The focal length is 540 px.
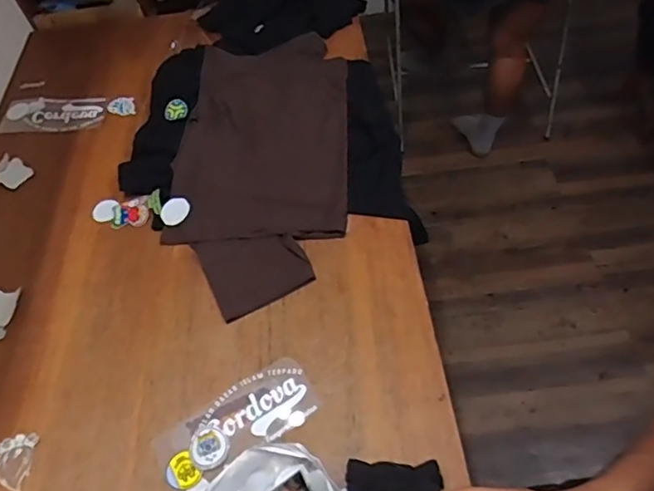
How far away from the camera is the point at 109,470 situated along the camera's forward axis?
0.794m

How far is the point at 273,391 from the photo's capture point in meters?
0.839

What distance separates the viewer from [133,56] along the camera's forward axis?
4.449ft

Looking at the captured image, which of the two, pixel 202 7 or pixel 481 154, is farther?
pixel 481 154

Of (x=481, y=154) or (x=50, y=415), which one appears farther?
(x=481, y=154)

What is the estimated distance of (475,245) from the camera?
1.881 m

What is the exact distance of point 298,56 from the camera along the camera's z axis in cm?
126.6

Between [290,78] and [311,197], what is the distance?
0.332m

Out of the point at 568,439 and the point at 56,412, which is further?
the point at 568,439

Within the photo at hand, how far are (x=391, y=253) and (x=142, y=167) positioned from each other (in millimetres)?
525

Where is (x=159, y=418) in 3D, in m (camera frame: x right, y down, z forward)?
(-0.257, 0.265, 0.835)

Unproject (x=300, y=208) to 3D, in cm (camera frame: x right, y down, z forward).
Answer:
(-5.2, -7.3, 103.7)

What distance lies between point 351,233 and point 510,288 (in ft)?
3.325

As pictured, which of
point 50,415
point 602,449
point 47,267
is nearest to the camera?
point 50,415

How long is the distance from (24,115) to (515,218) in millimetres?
1575

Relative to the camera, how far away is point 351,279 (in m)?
0.944

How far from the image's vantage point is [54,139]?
122.2 centimetres

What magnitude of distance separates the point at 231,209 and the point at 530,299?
45.83 inches

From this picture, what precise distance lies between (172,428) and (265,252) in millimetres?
334

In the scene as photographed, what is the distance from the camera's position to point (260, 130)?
3.744 feet

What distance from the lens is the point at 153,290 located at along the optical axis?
96.5cm

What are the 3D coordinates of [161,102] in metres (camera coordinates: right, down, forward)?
(-0.365, -0.316, 1.191)

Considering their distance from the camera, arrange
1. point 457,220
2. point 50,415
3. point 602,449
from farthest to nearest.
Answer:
point 457,220
point 602,449
point 50,415
